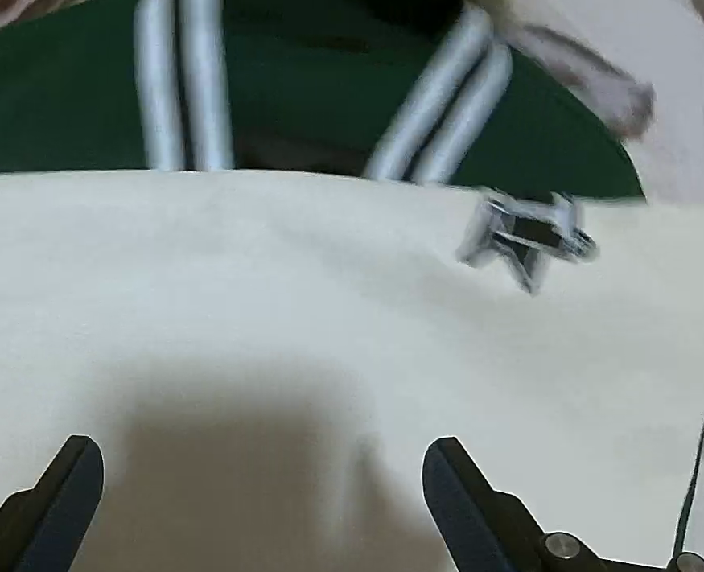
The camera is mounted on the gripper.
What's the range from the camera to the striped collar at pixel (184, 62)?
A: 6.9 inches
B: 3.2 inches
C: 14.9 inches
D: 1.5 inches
A
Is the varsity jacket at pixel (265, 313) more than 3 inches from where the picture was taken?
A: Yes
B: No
A
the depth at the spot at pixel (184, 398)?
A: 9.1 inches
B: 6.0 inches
B
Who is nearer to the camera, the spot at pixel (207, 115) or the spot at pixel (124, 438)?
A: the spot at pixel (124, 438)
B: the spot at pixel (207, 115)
A
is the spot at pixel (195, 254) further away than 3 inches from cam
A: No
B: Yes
B
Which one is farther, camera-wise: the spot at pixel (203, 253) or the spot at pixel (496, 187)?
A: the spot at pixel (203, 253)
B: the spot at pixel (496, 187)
B
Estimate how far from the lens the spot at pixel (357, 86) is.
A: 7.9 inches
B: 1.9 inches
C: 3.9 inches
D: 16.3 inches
A
